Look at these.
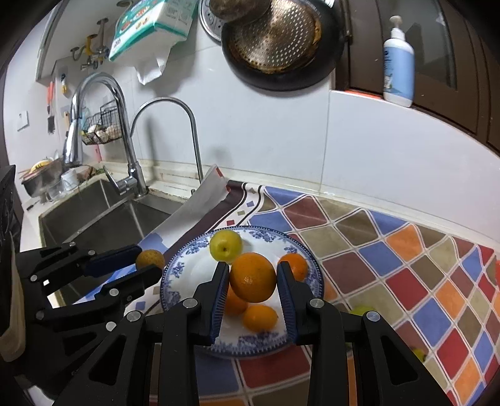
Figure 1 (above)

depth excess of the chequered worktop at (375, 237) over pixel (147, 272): 0.182 metres
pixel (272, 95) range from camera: 0.310 metres
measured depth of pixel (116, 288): 0.101 metres
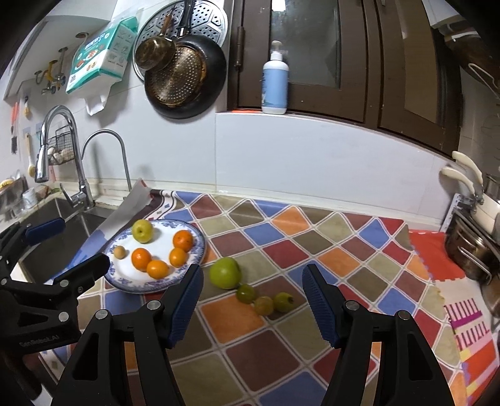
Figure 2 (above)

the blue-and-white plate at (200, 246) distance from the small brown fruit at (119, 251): 0.162 metres
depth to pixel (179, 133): 0.439 metres
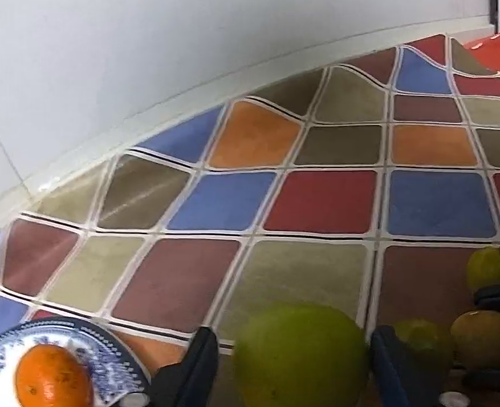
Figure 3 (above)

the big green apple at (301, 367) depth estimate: 0.097 metres
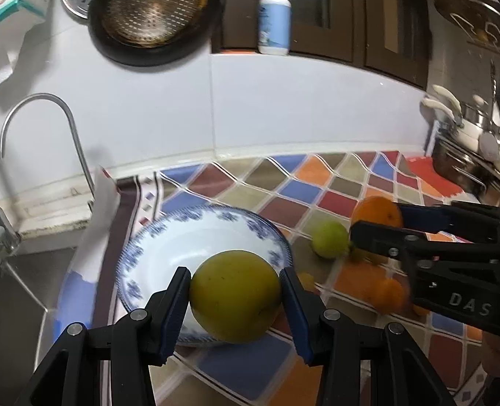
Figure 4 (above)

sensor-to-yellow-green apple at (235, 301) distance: 0.091 metres
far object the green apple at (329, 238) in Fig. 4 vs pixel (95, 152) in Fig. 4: pixel (95, 152) in Fig. 4
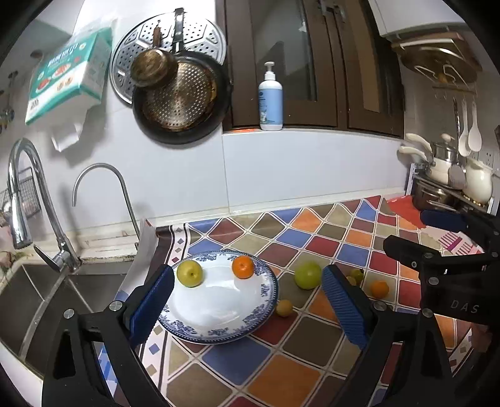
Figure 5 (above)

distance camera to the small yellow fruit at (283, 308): 0.252 metres
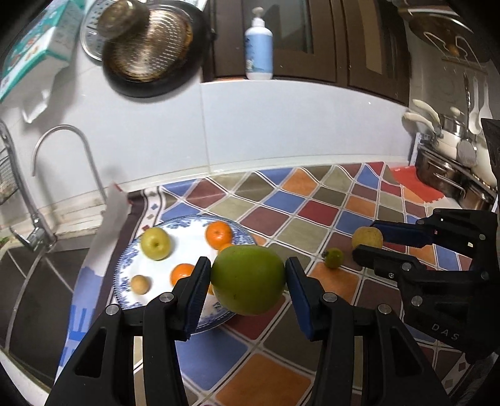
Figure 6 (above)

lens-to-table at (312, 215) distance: 0.345 metres
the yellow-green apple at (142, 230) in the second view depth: 0.338 metres
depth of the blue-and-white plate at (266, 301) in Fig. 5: 0.278 metres
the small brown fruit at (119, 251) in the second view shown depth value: 0.298 metres
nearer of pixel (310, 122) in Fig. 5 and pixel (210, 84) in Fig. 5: pixel (210, 84) in Fig. 5
